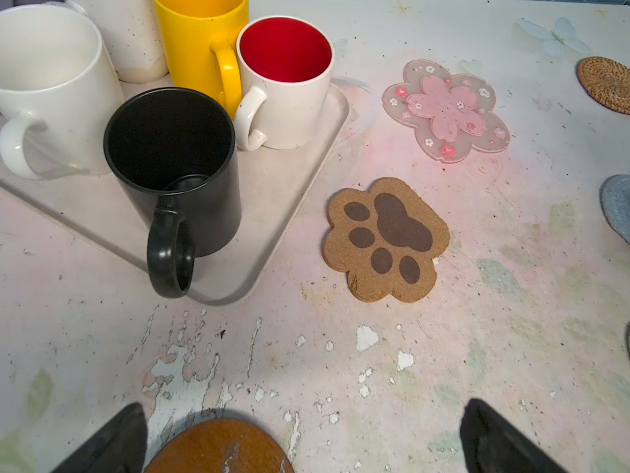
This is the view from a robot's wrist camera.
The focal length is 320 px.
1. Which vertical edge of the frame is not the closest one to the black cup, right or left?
Right
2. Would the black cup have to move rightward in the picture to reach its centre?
Yes
